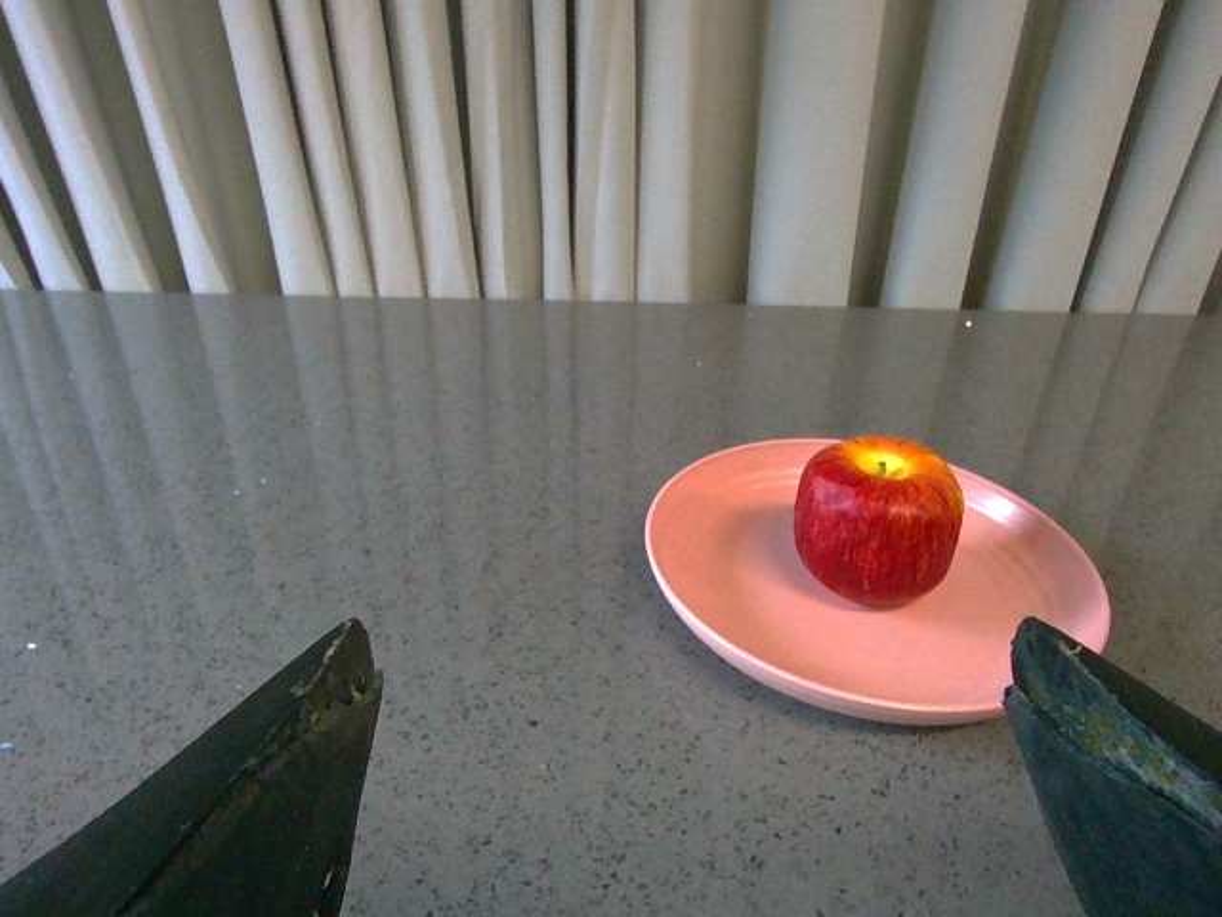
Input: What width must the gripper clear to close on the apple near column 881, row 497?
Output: 6.8 centimetres
